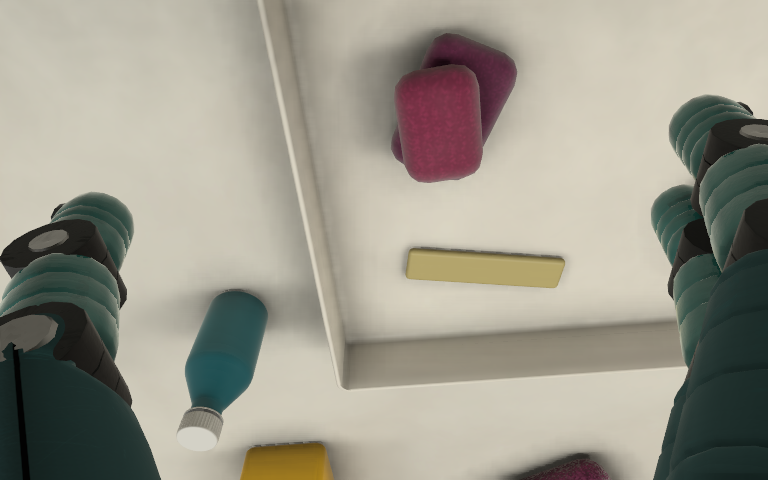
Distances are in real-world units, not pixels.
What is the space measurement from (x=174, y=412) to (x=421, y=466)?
0.282 metres

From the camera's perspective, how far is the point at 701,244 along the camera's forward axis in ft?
0.345

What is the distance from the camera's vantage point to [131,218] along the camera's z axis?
130 mm

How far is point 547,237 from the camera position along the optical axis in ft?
1.335

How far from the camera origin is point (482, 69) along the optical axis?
30.4 cm

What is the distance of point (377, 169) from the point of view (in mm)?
372

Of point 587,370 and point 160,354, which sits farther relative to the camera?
point 160,354

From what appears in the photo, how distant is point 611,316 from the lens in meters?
0.456

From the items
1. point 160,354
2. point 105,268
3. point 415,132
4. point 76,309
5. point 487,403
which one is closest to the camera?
point 76,309

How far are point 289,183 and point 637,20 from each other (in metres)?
0.257

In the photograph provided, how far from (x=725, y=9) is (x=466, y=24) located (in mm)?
160

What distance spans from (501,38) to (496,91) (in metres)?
0.039

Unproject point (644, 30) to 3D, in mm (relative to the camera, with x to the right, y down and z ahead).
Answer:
(165, -133, 320)

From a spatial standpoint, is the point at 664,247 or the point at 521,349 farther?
the point at 521,349

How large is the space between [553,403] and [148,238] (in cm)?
42.3

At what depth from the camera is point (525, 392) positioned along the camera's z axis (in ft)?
1.700

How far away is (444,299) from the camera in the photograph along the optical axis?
17.40 inches

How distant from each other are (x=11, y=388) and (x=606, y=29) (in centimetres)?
35.0

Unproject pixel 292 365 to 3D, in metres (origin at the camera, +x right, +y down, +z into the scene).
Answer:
(-0.089, 0.122, 0.492)

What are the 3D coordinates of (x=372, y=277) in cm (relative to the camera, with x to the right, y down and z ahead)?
(-1.0, 3.2, 42.7)

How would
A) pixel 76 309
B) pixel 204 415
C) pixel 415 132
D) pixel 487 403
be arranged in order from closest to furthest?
pixel 76 309 < pixel 415 132 < pixel 204 415 < pixel 487 403

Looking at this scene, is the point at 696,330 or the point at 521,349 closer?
the point at 696,330

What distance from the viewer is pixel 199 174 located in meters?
0.376
